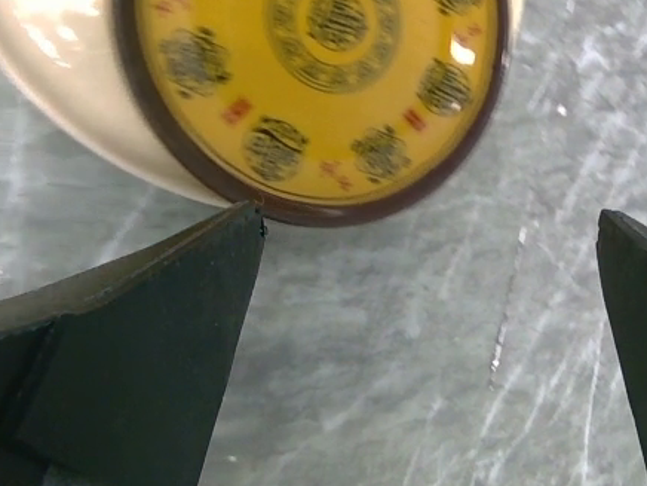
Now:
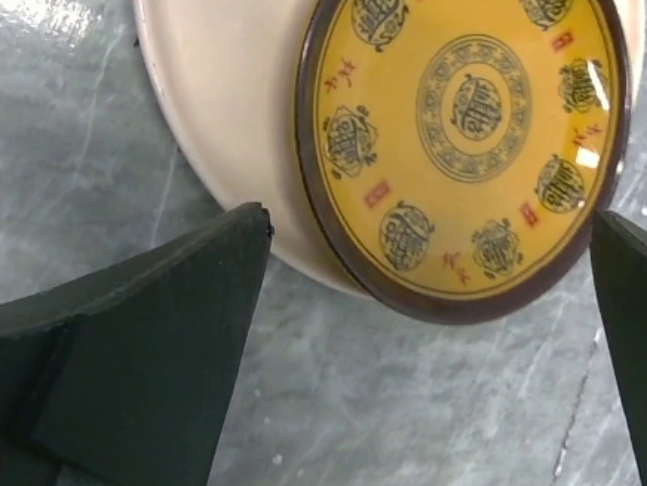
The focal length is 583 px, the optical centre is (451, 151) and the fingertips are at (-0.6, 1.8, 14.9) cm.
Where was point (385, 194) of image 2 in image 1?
[246, 110]
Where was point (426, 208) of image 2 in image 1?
[295, 121]
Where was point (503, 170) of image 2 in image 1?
[378, 78]
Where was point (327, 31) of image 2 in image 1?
out of view
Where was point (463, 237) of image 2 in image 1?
[341, 146]
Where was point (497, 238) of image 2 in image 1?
[381, 145]
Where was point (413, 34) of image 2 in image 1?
out of view
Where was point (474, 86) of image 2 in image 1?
out of view
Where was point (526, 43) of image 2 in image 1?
out of view
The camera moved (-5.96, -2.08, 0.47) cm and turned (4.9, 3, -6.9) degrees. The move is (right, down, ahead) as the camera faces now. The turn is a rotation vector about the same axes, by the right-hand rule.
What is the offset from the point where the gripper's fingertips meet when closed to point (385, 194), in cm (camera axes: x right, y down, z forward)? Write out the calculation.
In image 1: (246, 110)
Lens distortion: small
Corrected for the turn = (246, 110) rotated by (-4.9, -3, 6.9) degrees = (216, 133)
Shift in x = 216 − 385 = -169 px
Pixels from centre = 216 − 451 = -235 px
Depth = (focal length × move right − pixels from centre × move ahead) ÷ shift = (583 × (-5.96) − (-235) × 0.47) ÷ (-169) = (-3474.68 − (-110.45)) ÷ (-169) = -3364.23 ÷ (-169) = 19.9 cm
Right of the camera = (x − centre x) × depth ÷ focal length = (385 − 451) × 19.9 ÷ 583 = -2.3 cm
Down from the camera = (y − centre y) × depth ÷ focal length = (194 − 151) × 19.9 ÷ 583 = 1.5 cm
From the fingertips = (right, down, depth) − fingertips = (-2.3, 1.5, 19.9) − (-0.6, 1.8, 14.9) = (-1.7, -0.3, 5.0) cm
Is that point where the fingertips would close? no
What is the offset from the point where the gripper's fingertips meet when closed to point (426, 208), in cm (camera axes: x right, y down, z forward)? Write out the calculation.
In image 1: (295, 121)
Lens distortion: small
Corrected for the turn = (295, 121) rotated by (-4.9, -3, 6.9) degrees = (264, 150)
Shift in x = 264 − 426 = -162 px
Pixels from centre = 264 − 451 = -187 px
Depth = (focal length × move right − pixels from centre × move ahead) ÷ shift = (583 × (-5.96) − (-187) × 0.47) ÷ (-162) = (-3474.68 − (-87.89)) ÷ (-162) = -3386.79 ÷ (-162) = 20.9 cm
Right of the camera = (x − centre x) × depth ÷ focal length = (426 − 451) × 20.9 ÷ 583 = -0.9 cm
Down from the camera = (y − centre y) × depth ÷ focal length = (208 − 151) × 20.9 ÷ 583 = 2.0 cm
From the fingertips = (right, down, depth) − fingertips = (-0.9, 2.0, 20.9) − (-0.6, 1.8, 14.9) = (-0.3, 0.2, 6.0) cm
Is that point where the fingertips would close? no
